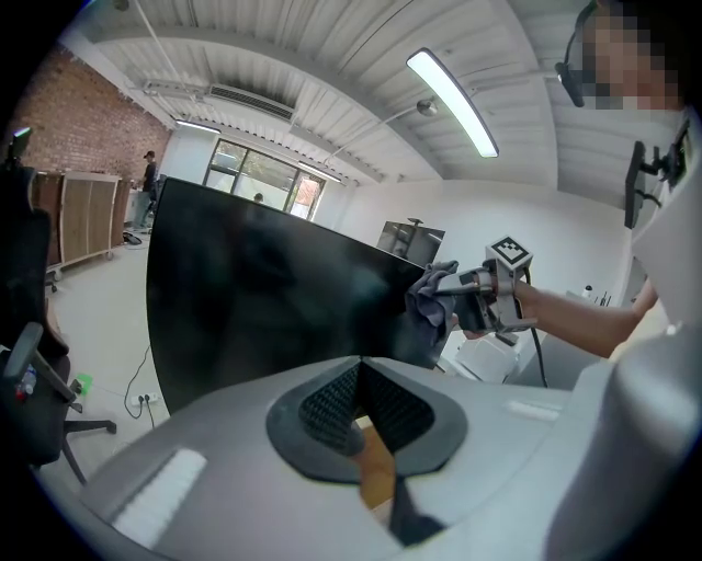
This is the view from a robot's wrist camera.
larger camera distance point 320,208 or point 255,227 = point 320,208
foreground pick, point 457,207 vs point 234,178 = point 457,207
3D dist point 347,163 to point 305,153 = 1.51 m
lens-to-point 305,153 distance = 3.73 m
greater camera distance (point 455,358, point 347,163) = point 347,163
